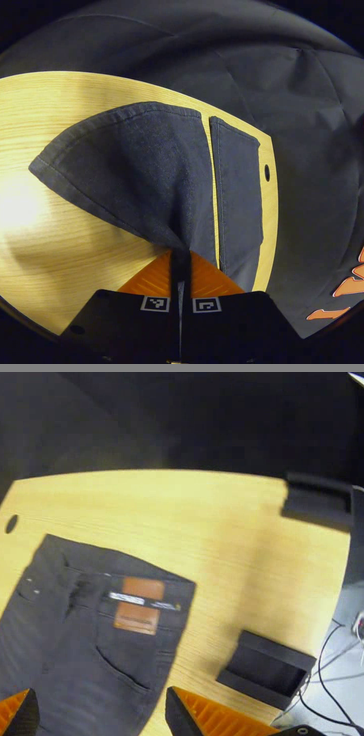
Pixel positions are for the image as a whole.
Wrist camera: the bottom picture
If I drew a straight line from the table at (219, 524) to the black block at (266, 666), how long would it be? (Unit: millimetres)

169 millimetres

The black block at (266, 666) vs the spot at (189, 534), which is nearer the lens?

the black block at (266, 666)

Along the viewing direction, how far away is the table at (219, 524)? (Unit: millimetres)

280 millimetres

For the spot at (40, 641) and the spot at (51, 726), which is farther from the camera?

the spot at (40, 641)

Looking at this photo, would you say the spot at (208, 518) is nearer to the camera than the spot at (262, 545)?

no

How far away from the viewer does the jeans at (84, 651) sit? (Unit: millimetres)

255 millimetres

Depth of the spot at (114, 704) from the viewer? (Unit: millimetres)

210 millimetres

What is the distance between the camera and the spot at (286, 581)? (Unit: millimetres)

224 millimetres

